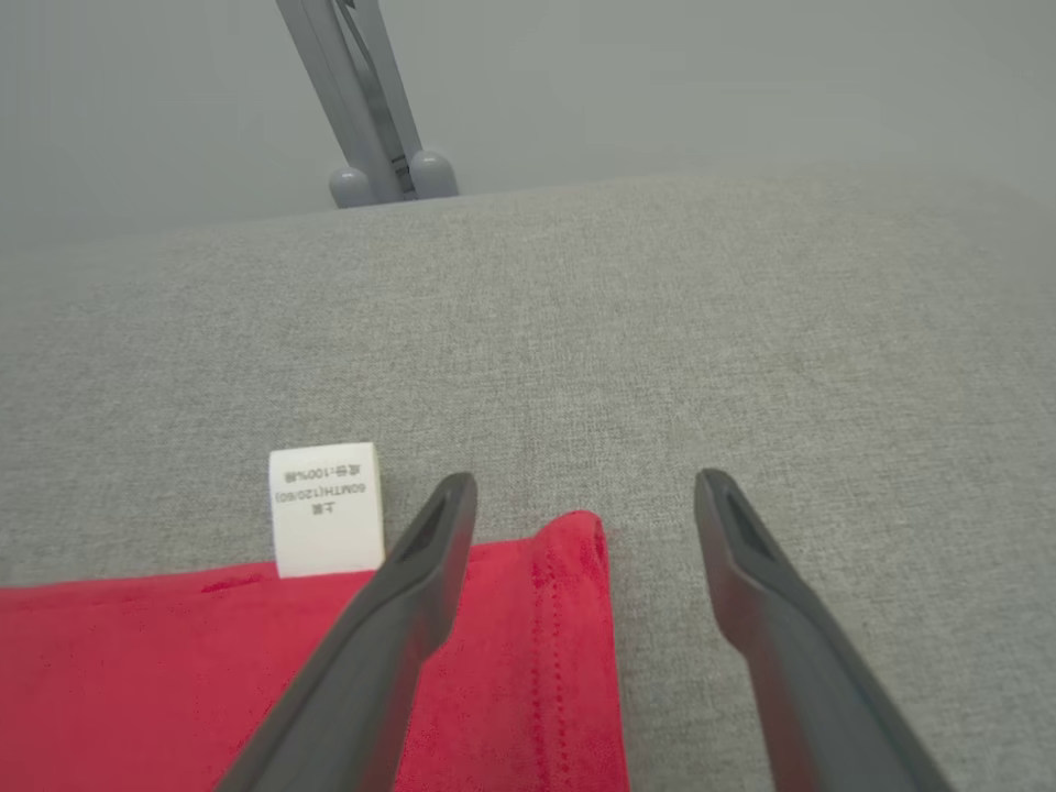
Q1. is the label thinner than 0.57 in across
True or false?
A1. false

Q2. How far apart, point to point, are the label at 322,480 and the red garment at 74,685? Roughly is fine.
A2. 3 in

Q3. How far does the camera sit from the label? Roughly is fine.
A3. 5 in

